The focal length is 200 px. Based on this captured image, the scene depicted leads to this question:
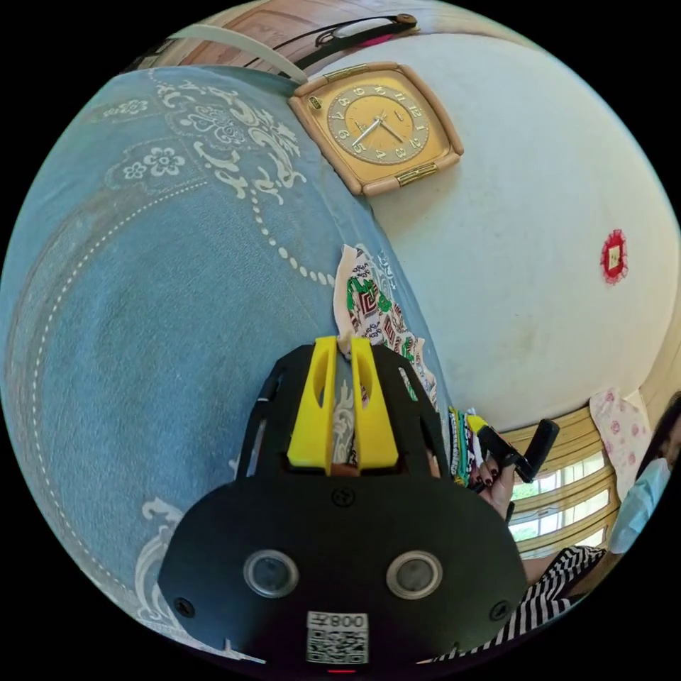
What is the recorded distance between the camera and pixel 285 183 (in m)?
0.203

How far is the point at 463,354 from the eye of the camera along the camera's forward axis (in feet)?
2.965

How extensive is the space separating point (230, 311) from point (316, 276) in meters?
0.119

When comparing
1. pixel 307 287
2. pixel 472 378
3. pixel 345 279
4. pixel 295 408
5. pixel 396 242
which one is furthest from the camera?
pixel 472 378

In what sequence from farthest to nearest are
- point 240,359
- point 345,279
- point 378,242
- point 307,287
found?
1. point 378,242
2. point 345,279
3. point 307,287
4. point 240,359

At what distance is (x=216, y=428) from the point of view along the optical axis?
94mm

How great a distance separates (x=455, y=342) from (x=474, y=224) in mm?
540

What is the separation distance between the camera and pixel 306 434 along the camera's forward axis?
2.72 inches

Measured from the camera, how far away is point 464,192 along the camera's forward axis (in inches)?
17.60

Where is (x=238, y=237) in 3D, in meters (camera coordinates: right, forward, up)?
(-0.084, 0.133, 0.086)

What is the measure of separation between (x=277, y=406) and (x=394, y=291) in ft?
1.562

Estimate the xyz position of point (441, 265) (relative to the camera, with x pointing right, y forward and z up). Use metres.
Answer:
(0.361, 0.648, 0.292)

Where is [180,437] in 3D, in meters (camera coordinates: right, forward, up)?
(-0.084, 0.075, -0.047)

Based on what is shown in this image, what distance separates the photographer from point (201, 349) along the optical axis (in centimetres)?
9.8

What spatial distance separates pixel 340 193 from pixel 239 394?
0.446 m

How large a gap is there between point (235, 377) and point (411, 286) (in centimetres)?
75.3

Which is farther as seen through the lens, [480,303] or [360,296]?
[480,303]

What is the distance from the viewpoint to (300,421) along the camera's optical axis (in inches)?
2.89

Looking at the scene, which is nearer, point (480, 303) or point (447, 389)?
point (480, 303)

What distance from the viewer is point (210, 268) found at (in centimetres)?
11.0

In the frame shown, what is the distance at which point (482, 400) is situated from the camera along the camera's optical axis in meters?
1.108

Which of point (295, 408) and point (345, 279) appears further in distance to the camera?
point (345, 279)

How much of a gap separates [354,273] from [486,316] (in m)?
0.750
